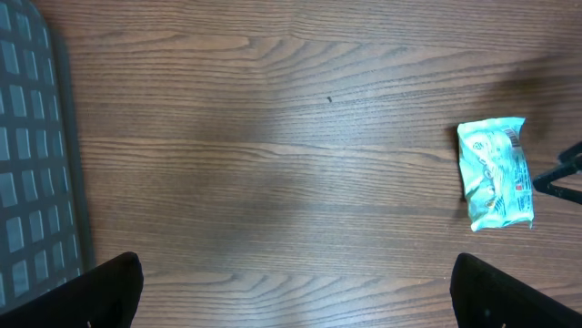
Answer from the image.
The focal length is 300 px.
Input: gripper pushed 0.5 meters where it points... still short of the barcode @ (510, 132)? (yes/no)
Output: No.
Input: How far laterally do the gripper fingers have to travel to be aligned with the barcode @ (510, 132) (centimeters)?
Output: 24.6 centimeters to the right.
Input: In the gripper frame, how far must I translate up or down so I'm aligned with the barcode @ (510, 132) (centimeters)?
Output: 4.0 centimeters down.
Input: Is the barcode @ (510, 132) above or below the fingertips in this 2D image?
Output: Above.
